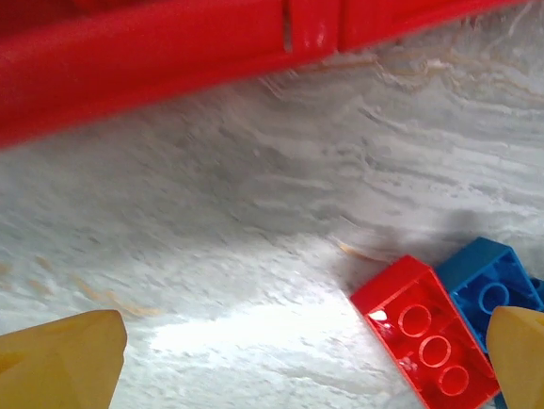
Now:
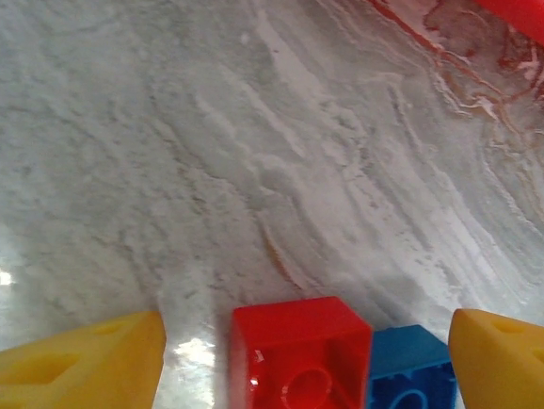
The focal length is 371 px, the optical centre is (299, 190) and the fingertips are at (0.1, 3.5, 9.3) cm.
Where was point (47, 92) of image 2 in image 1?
[189, 250]
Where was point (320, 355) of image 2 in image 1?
[411, 297]
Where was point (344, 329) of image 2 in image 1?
[416, 276]
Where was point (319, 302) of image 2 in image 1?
[397, 264]
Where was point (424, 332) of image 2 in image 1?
[483, 240]
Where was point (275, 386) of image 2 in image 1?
[395, 328]
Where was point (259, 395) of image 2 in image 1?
[389, 337]
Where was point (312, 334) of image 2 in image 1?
[398, 289]
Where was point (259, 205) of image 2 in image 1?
[326, 232]
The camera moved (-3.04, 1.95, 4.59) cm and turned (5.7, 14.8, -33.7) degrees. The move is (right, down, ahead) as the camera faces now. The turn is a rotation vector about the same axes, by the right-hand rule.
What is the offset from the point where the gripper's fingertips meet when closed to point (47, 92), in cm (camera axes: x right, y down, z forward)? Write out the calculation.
In image 1: (189, 250)
Lens distortion: small
Corrected for the turn = (189, 250) rotated by (-5.7, -14.8, 33.7) degrees = (47, 185)
Parallax in y = 185 - 92 = 93 px
Pixels from centre = 185 - 190 = -5 px
Depth = (focal length × move down - pixels from centre × move ahead) / parallax = (371 × 1.95 - (-5) × 4.59) / 93 = (723.45 - (-22.95)) / 93 = 746.4 / 93 = 8.0 cm
Right of the camera = (x - centre x) × depth / focal length = (47 - 299) × 8.0 / 371 = -5.4 cm
Down from the camera = (y - centre y) × depth / focal length = (92 - 190) × 8.0 / 371 = -2.1 cm
Offset = (right, down, depth) - fingertips = (-5.4, -2.1, 8.0) - (0.1, 3.5, 9.3) = (-5.5, -5.6, -1.3) cm
Between the fingers? no
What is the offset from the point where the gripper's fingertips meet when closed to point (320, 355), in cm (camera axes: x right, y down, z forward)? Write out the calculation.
In image 1: (411, 297)
Lens distortion: small
Corrected for the turn = (411, 297) rotated by (-5.7, -14.8, 33.7) degrees = (230, 352)
Parallax in x = 230 - 320 = -90 px
Pixels from centre = 230 - 299 = -69 px
Depth = (focal length × move right - pixels from centre × move ahead) / parallax = (371 × (-3.04) - (-69) × 4.59) / (-90) = (-1127.84 - (-316.71)) / (-90) = -811.13 / (-90) = 9.0 cm
Right of the camera = (x - centre x) × depth / focal length = (320 - 299) × 9.0 / 371 = 0.5 cm
Down from the camera = (y - centre y) × depth / focal length = (355 - 190) × 9.0 / 371 = 4.0 cm
Offset = (right, down, depth) - fingertips = (0.5, 4.0, 9.0) - (0.1, 3.5, 9.3) = (0.4, 0.5, -0.3) cm
Between the fingers? yes
